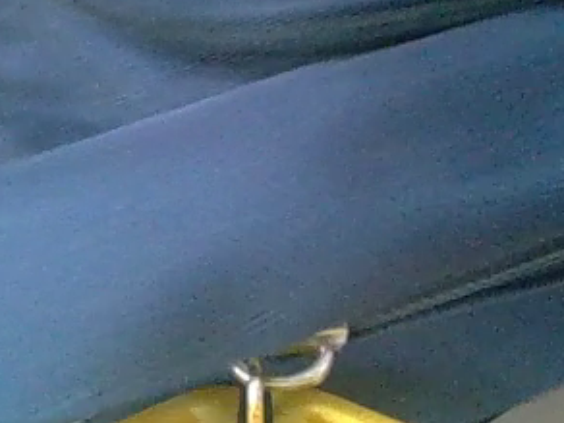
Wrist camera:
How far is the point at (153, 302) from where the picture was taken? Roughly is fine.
8 cm
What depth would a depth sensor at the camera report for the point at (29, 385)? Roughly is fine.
8 cm
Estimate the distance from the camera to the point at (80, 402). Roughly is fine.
8 cm
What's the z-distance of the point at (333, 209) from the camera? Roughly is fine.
8 cm
